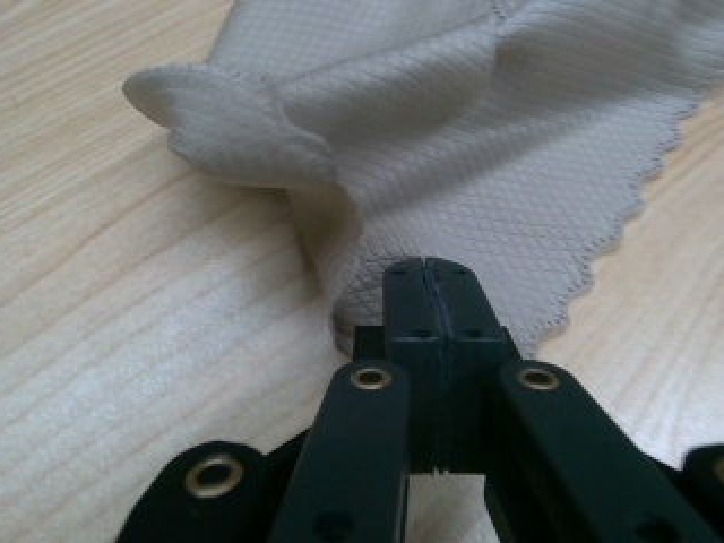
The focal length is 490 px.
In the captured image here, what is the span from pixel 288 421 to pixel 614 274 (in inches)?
3.37

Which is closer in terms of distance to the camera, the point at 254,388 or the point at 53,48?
the point at 254,388

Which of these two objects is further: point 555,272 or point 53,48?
point 53,48

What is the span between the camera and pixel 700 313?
0.383 feet

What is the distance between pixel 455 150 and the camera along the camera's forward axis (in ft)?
0.378

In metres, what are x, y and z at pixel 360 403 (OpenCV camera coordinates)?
(0.000, 0.018, 0.065)

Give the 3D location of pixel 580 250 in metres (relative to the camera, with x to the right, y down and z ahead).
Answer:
(0.048, -0.005, 0.106)

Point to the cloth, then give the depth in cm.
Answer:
(483, 136), 11.8 cm

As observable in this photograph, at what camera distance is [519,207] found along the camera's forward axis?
0.112 metres

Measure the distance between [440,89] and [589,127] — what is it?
0.045 m

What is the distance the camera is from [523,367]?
7.2 cm

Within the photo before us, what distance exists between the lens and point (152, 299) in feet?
0.378

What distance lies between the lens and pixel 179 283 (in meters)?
0.117

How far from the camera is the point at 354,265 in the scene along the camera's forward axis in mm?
100

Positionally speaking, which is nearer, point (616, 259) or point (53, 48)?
point (616, 259)

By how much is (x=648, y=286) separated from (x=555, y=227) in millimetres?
33

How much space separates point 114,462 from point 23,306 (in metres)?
0.043

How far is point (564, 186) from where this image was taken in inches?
4.55
